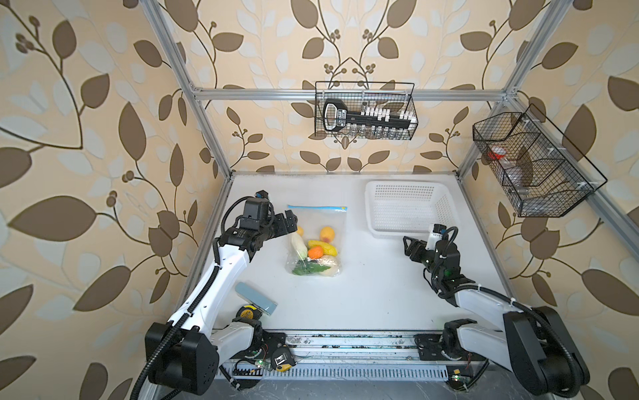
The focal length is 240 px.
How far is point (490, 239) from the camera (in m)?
1.058
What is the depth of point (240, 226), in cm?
61.1
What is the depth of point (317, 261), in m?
0.848
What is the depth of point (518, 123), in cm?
85.5
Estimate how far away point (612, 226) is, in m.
0.568
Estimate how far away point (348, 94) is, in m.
0.917
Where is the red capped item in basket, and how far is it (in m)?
(499, 152), 0.820 m
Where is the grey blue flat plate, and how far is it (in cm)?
(253, 296), 85.4 cm
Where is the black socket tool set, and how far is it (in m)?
(337, 116), 0.856 m
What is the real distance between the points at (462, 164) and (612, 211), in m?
0.671
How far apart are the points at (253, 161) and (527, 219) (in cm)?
116.6
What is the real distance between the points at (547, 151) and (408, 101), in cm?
46.6
